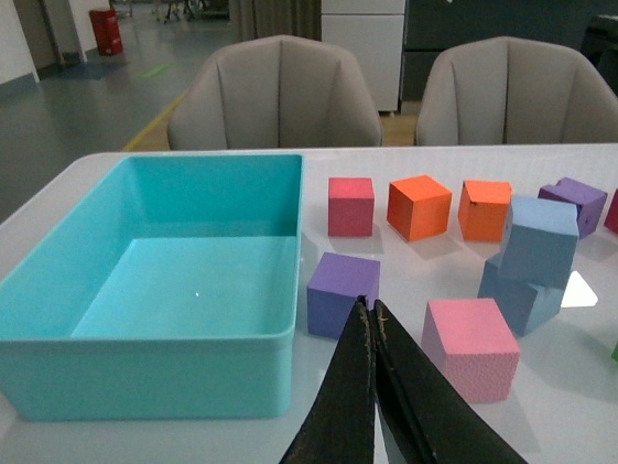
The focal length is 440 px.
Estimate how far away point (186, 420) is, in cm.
35.7
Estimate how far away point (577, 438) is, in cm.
34.1
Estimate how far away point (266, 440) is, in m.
0.343
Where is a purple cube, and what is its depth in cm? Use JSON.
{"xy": [589, 200], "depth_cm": 54.3}
